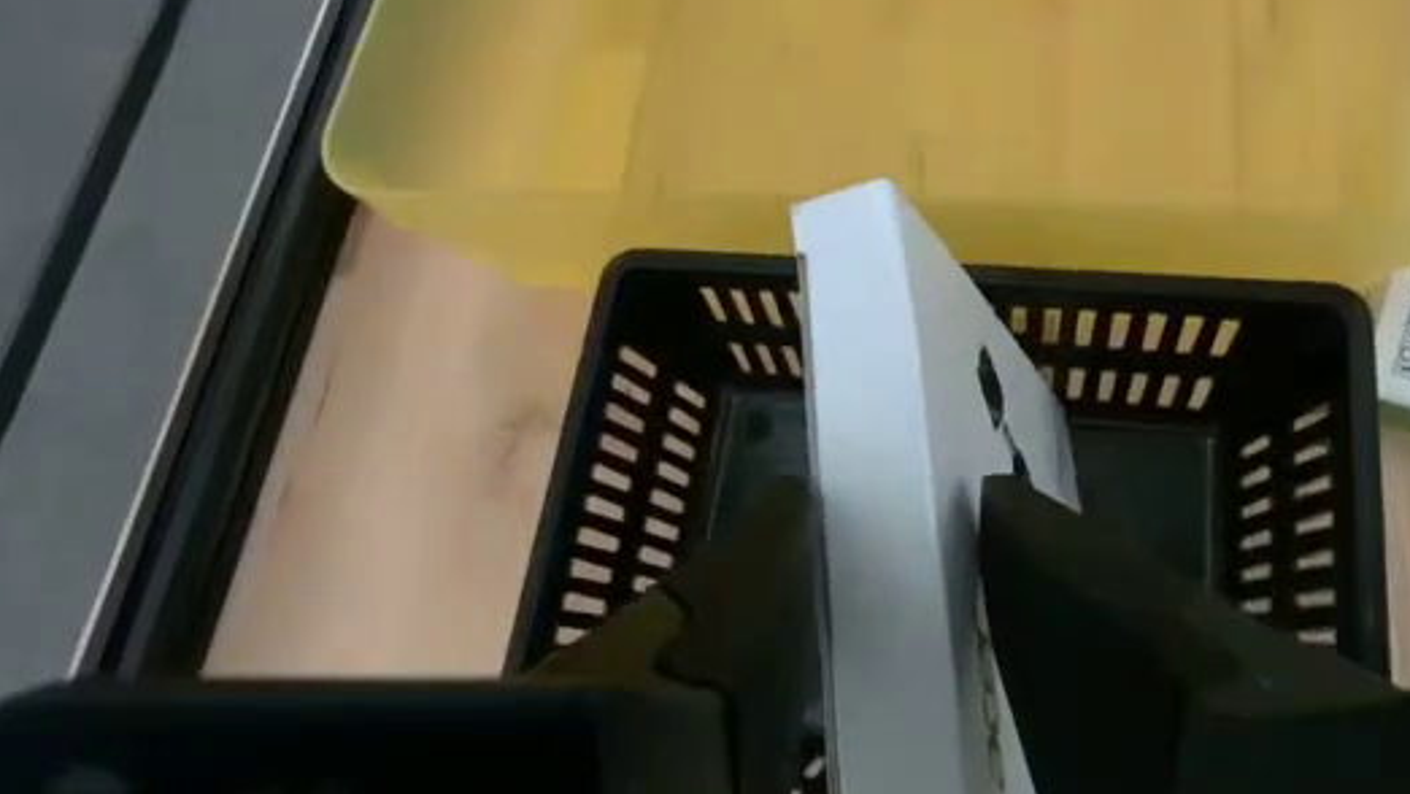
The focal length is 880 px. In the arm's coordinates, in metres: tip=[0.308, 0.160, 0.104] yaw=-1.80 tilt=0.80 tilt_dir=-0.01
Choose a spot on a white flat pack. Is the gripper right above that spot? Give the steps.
White flat pack: at (887, 387)
Going straight down, the gripper lands at: (905, 518)
Error right in the picture ≈ 0.001 m
Error up in the picture ≈ 0.012 m
Picture right, in the arm's axes = (cos(yaw), sin(yaw)) = (cos(-1.80), sin(-1.80)) = (-0.227, -0.974)
Picture up, in the arm's axes = (-sin(yaw), cos(yaw)) = (0.974, -0.227)
Move = error right * picture right + error up * picture up = 0.001 * (-0.227, -0.974) + 0.012 * (0.974, -0.227) = (0.011, -0.004) m
Goal = tip + move = (0.308, 0.160) + (0.011, -0.004) = (0.319, 0.156) m
Distance to move = sqrt(0.011^2 + (-0.004)^2) = 0.012 m
Lined up (within 0.02 m)? 0.012 < 0.02, so yes
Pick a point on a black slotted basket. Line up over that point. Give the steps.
Black slotted basket: at (630, 452)
Going straight down, the gripper lands at: (905, 518)
Error right in the picture ≈ -0.073 m
Error up in the picture ≈ 0.039 m
Picture right, in the arm's axes = (cos(yaw), sin(yaw)) = (cos(-1.80), sin(-1.80)) = (-0.227, -0.974)
Picture up, in the arm's axes = (-sin(yaw), cos(yaw)) = (0.974, -0.227)
Move = error right * picture right + error up * picture up = -0.073 * (-0.227, -0.974) + 0.039 * (0.974, -0.227) = (0.055, 0.062) m
Goal = tip + move = (0.308, 0.160) + (0.055, 0.062) = (0.363, 0.222) m
Distance to move = sqrt(0.055^2 + 0.062^2) = 0.083 m
Lined up before moving (within 0.02 m)? 0.083 >= 0.02, so no
